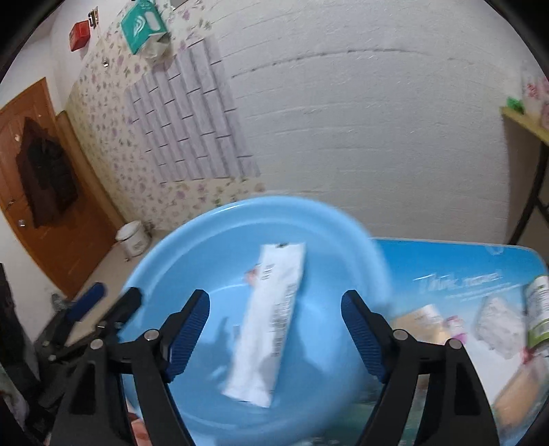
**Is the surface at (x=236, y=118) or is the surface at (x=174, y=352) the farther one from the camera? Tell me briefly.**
The surface at (x=236, y=118), by depth.

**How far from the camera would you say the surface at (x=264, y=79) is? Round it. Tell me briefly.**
53 centimeters from the camera.

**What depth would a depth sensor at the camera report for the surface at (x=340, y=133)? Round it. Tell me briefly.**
Roughly 58 centimeters.

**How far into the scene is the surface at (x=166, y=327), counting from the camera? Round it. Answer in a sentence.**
That's 7 centimeters.

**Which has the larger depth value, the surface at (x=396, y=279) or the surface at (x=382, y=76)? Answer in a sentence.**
The surface at (x=382, y=76) is further away.

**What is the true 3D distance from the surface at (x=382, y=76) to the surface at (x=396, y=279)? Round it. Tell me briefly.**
Around 54 centimeters, point to point.

